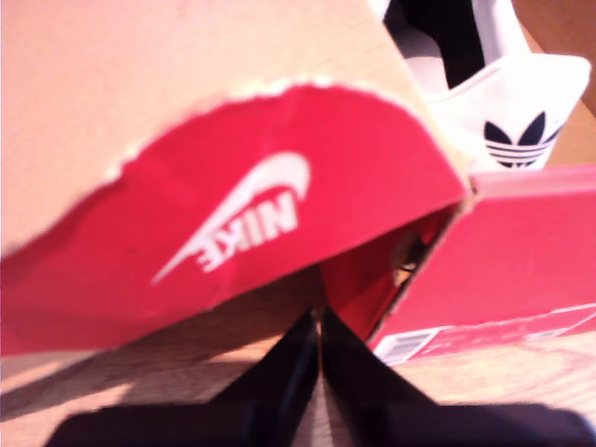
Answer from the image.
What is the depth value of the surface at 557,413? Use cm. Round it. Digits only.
6

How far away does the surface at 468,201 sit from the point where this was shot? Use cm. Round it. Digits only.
7

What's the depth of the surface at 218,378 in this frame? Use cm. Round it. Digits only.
16

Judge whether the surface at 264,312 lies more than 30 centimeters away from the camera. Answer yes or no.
No

